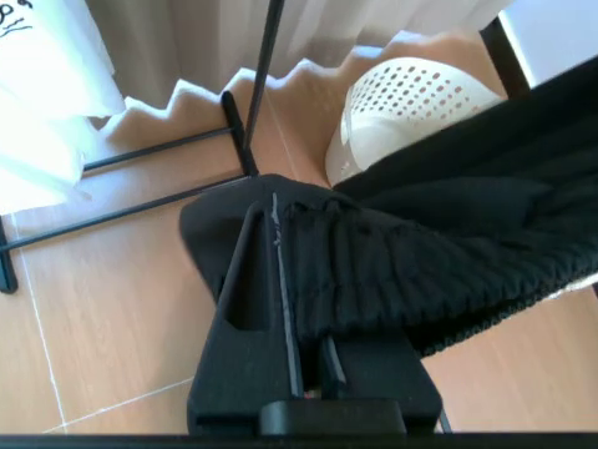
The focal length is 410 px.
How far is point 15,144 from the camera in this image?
58.4 cm

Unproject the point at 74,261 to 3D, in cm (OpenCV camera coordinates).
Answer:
(-65.1, 10.6, 112.1)

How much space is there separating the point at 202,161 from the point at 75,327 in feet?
1.992

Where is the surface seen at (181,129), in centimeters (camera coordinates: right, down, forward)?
(-37.4, -30.2, 126.1)

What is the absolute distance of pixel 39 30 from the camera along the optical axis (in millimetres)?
570

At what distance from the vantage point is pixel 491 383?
1.280m

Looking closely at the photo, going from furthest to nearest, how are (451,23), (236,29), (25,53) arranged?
(451,23) → (236,29) → (25,53)

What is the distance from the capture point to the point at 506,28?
57.09 inches

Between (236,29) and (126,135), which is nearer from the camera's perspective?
(236,29)

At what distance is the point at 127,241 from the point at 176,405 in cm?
48.5

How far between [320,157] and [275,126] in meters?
0.176

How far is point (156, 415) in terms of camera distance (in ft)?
3.539

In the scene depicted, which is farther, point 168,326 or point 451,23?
point 451,23

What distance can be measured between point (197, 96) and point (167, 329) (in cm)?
73.5

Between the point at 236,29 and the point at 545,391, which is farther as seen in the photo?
the point at 545,391

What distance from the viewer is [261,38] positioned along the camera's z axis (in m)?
1.120

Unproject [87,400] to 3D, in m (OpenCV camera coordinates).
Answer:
(-0.575, 0.481, 1.055)

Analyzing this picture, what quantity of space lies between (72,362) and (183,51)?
0.906m

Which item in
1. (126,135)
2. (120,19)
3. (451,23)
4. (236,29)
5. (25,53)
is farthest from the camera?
(451,23)

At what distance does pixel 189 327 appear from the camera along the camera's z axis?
3.760ft

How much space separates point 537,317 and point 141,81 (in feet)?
4.524

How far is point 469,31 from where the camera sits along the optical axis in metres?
1.531

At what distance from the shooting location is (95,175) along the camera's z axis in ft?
3.863
